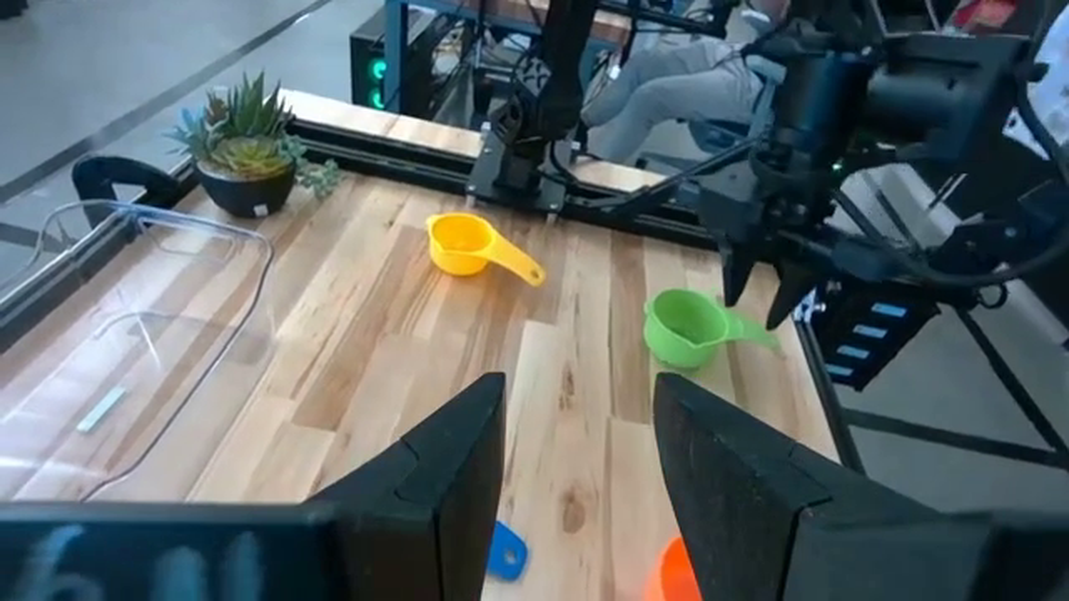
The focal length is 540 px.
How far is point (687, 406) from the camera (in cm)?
8.9
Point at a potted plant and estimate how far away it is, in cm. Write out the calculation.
Position in the image: (251, 164)
Opposite edges: (205, 188), (284, 132)
Size in the image = sqrt((284 - 205)^2 + (188 - 132)^2) = 97 px
Real size ≈ 10.4 cm
Depth = focal length * real size / size in the image = 540 * 10.4 / 97 = 57.9 cm
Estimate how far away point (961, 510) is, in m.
1.571
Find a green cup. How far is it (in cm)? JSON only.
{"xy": [692, 324], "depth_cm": 57.1}
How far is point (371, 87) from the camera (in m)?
2.171
